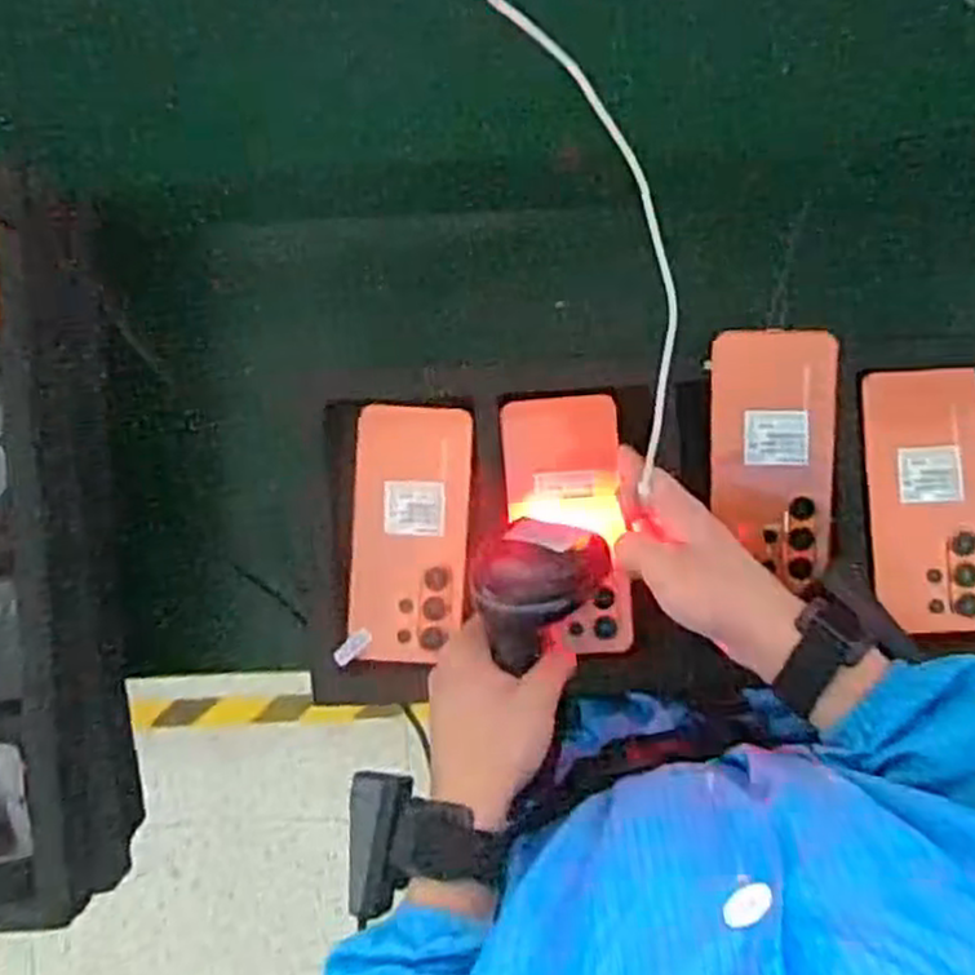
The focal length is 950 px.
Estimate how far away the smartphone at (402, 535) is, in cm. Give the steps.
Opposite edges: (416, 405), (402, 663)
Actual size parallel to the image plane ≈ 17.4 cm
Size in pixels = sqrt((416 - 402)^2 + (663 - 405)^2) = 258 px
Distance = focal length * actual size / size in pixels = 950 * 17.4 / 258 = 64.1 cm
